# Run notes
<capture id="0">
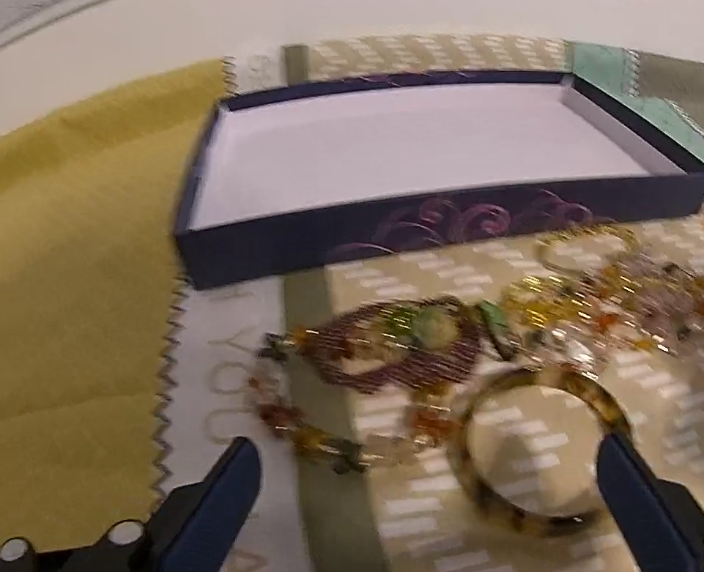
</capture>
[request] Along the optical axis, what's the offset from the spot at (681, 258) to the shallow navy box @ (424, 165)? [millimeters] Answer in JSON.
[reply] {"answer_mm": 73}
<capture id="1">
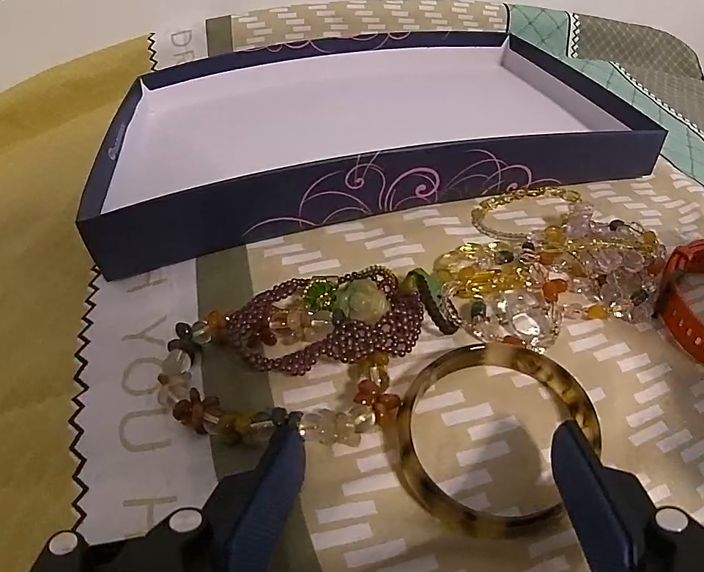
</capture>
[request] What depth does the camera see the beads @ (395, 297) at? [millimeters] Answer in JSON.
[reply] {"answer_mm": 156}
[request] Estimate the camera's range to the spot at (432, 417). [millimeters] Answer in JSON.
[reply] {"answer_mm": 130}
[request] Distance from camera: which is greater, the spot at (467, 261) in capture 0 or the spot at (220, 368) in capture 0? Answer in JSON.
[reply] {"answer": "spot at (467, 261) in capture 0"}
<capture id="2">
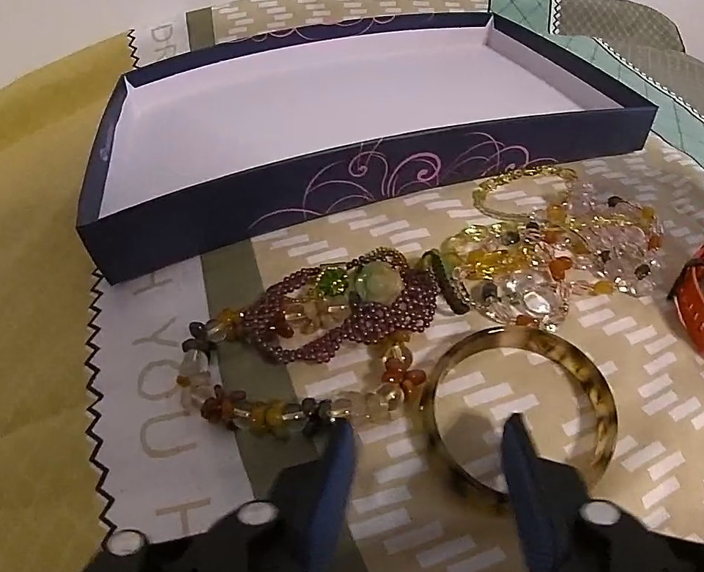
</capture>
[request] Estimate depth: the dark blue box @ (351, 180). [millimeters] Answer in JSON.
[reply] {"answer_mm": 180}
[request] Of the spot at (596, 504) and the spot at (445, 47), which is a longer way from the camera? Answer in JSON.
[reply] {"answer": "spot at (445, 47)"}
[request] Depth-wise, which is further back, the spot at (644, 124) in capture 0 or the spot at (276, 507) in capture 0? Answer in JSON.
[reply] {"answer": "spot at (644, 124) in capture 0"}
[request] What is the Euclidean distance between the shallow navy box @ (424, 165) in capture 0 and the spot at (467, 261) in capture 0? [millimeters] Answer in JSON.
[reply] {"answer_mm": 89}
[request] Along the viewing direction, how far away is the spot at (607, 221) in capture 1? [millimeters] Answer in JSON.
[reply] {"answer_mm": 194}
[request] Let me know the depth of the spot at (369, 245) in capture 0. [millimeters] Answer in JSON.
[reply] {"answer_mm": 202}
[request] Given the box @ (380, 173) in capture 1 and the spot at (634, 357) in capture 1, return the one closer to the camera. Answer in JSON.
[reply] {"answer": "spot at (634, 357) in capture 1"}
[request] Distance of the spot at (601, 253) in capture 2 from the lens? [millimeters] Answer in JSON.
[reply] {"answer_mm": 165}
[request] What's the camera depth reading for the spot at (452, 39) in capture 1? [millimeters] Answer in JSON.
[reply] {"answer_mm": 320}
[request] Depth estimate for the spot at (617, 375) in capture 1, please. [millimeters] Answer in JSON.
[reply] {"answer_mm": 135}
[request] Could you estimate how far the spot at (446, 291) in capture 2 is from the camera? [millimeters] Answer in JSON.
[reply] {"answer_mm": 154}
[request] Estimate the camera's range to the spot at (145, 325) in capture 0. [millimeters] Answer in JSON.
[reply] {"answer_mm": 191}
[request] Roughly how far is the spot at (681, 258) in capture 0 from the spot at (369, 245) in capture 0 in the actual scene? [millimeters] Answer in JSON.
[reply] {"answer_mm": 166}
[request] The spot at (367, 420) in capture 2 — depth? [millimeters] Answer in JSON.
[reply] {"answer_mm": 130}
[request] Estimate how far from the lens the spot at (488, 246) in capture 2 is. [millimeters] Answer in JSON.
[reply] {"answer_mm": 173}
